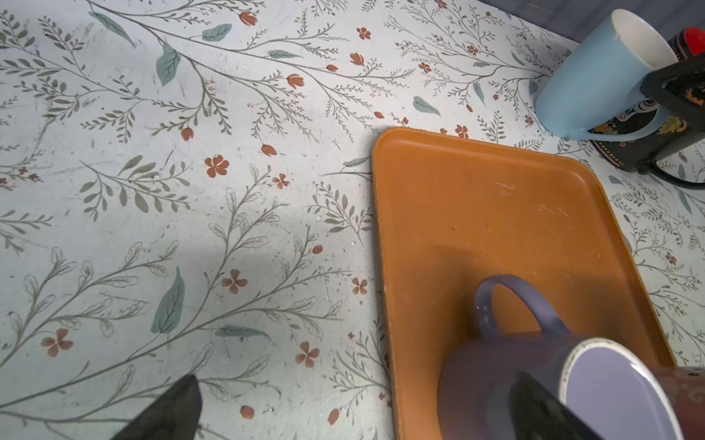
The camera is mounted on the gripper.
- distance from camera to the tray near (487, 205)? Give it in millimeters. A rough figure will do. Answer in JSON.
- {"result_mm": 285}
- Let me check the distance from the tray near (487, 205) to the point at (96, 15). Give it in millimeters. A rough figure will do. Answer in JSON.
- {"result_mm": 349}
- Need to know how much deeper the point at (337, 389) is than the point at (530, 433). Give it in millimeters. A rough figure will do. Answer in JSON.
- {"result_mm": 109}
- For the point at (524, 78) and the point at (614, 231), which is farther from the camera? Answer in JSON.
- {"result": "point at (524, 78)"}
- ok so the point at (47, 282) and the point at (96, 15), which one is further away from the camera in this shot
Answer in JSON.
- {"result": "point at (96, 15)"}
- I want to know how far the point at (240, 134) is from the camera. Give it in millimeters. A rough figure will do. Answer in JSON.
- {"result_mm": 237}
